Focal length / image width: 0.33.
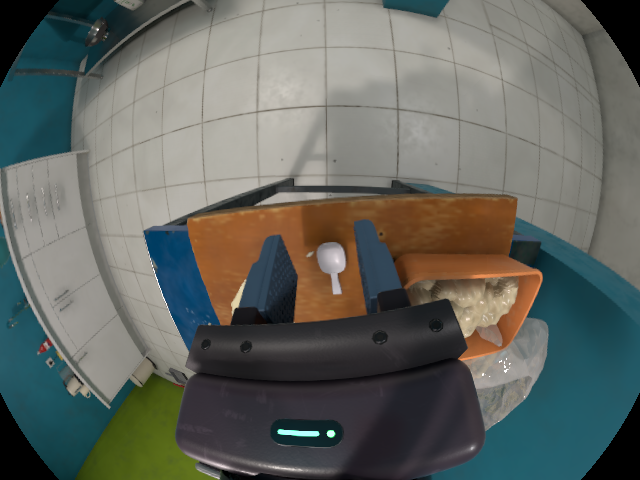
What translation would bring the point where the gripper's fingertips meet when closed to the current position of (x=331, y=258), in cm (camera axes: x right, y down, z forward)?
(0.7, 0.7, 3.3)

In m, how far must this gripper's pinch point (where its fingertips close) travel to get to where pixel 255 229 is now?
0.064

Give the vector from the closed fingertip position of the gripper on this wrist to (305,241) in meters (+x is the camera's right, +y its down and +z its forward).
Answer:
(-0.013, -0.006, 0.031)

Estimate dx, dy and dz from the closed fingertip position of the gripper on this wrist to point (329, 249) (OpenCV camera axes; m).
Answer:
(0.005, 0.000, 0.029)

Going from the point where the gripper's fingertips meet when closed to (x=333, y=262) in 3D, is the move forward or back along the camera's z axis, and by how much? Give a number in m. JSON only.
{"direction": "forward", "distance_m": 0.034}

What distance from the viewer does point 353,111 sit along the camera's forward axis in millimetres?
759

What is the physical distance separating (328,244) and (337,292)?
45mm

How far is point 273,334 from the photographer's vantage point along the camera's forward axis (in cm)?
6.5

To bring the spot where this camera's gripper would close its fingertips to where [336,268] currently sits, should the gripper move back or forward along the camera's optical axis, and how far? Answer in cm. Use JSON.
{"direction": "forward", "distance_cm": 3.4}

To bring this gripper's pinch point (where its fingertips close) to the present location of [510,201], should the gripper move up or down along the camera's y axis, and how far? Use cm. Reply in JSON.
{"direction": "up", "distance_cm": 4.0}

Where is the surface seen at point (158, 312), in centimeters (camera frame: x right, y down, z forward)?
(-133.2, 59.8, 134.0)

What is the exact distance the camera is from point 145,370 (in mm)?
1595

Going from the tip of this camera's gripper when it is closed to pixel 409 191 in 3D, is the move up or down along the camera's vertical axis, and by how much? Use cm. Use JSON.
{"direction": "up", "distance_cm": 15.4}

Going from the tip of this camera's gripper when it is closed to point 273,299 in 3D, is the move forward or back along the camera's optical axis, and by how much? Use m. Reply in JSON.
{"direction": "back", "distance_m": 0.038}

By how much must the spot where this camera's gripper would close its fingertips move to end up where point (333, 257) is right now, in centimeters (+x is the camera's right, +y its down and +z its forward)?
(0.9, 0.6, 3.2)

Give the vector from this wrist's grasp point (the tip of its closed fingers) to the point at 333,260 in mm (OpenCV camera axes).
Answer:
(9, 9, 33)

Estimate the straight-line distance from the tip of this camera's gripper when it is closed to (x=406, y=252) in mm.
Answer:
71

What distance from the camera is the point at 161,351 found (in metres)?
1.589

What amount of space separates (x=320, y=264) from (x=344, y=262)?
0.73 inches

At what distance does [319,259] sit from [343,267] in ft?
0.064
